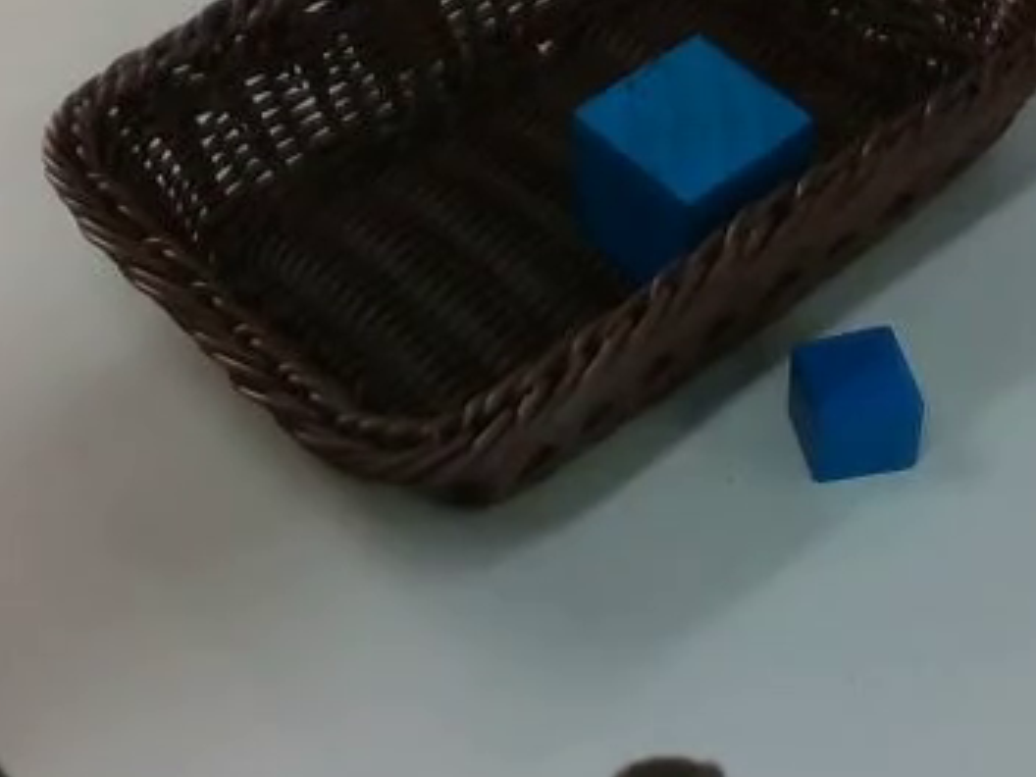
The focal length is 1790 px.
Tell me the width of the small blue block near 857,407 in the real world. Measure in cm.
My estimate is 3.6 centimeters.
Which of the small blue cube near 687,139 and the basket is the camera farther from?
The basket is the farther one.
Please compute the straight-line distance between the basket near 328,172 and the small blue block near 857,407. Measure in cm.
Estimated: 19.8 centimeters.
